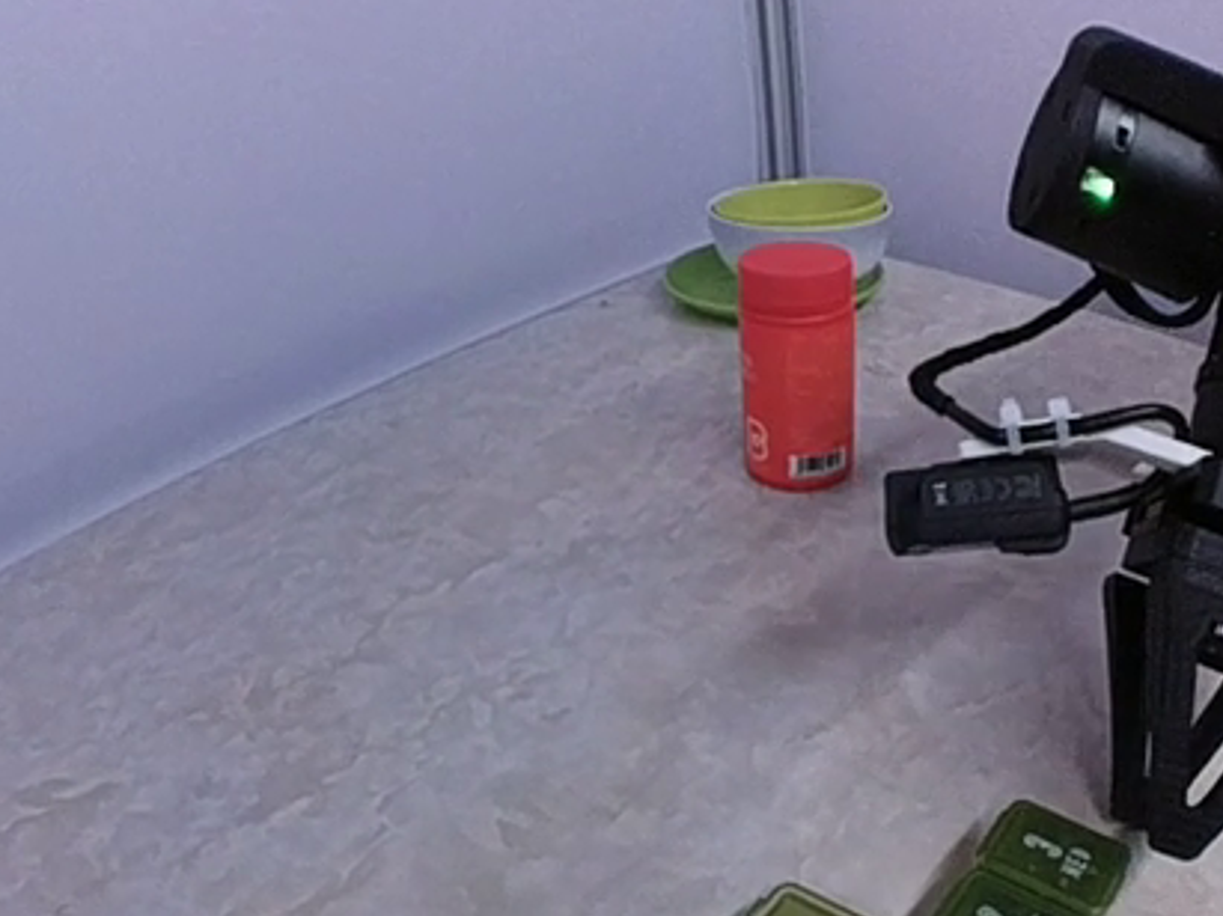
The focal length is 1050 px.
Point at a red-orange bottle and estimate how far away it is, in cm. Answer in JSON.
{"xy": [793, 284], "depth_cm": 42.8}
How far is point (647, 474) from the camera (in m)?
0.513
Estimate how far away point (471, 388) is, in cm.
62.0
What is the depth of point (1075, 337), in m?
0.596
